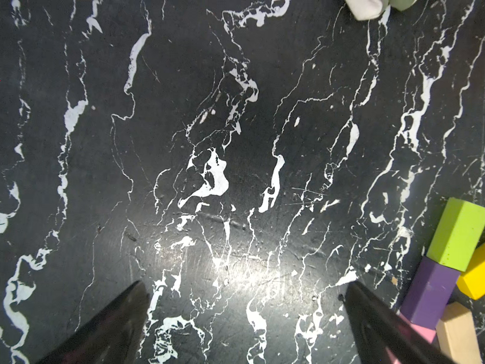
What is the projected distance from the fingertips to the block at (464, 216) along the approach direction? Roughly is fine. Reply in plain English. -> Looking down the gripper's axis, the fingertips are behind the block at (464, 216) by 0.09 m.
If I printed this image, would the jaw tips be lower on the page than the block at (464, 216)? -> Yes.
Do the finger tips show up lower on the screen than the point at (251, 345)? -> No.
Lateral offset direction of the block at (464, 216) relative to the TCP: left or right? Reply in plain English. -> To grasp the block at (464, 216), the jaws have to slide right.
